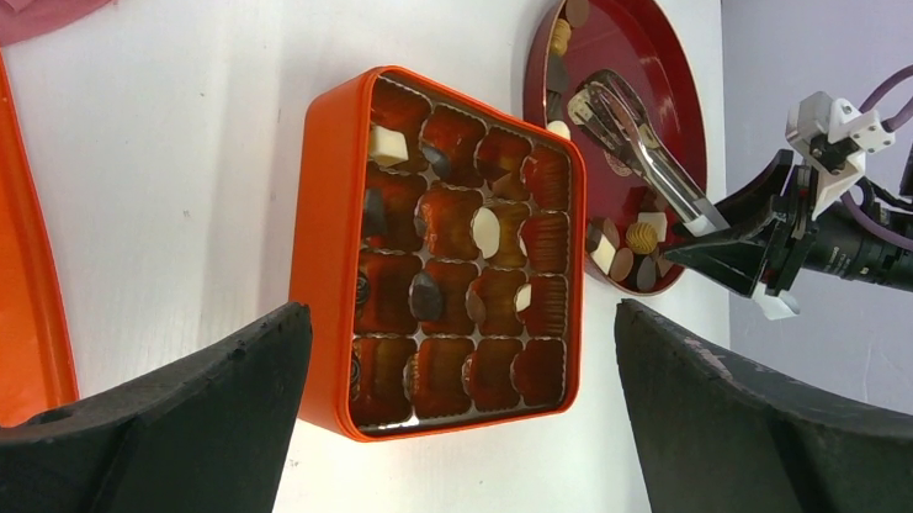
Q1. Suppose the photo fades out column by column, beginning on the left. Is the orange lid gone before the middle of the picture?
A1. yes

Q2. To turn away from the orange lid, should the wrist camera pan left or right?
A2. right

